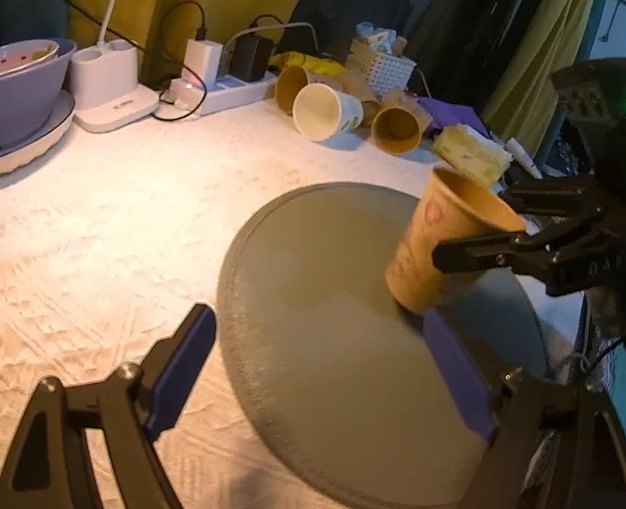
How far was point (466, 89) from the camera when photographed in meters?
0.953

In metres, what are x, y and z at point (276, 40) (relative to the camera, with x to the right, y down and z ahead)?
(-0.062, -0.345, 0.413)

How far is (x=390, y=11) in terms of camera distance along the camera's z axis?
0.610 meters

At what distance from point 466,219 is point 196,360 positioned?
0.140 m

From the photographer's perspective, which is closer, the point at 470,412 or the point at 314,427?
the point at 470,412

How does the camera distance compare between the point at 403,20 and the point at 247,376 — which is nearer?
the point at 247,376

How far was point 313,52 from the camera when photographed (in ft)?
1.591

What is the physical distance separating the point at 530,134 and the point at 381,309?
118.5 centimetres

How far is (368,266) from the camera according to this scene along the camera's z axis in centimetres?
24.4

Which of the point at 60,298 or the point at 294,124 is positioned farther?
the point at 294,124

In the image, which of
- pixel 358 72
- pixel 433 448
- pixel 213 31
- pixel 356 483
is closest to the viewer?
pixel 356 483

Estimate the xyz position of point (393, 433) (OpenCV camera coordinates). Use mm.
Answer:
(46, 106, 156)

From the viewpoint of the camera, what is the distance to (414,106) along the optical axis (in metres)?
0.444

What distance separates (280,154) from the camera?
1.063 ft

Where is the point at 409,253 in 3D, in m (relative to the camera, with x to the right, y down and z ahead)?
(0.060, 0.000, 0.186)

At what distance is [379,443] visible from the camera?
15.0cm

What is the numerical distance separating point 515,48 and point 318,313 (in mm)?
1217

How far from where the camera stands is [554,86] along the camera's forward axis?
0.437 feet

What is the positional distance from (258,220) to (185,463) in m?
0.181

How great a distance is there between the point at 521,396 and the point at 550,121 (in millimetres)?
1305

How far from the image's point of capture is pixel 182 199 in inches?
9.06

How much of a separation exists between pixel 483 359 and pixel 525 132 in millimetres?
1247

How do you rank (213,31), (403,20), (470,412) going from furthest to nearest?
(403,20) → (213,31) → (470,412)
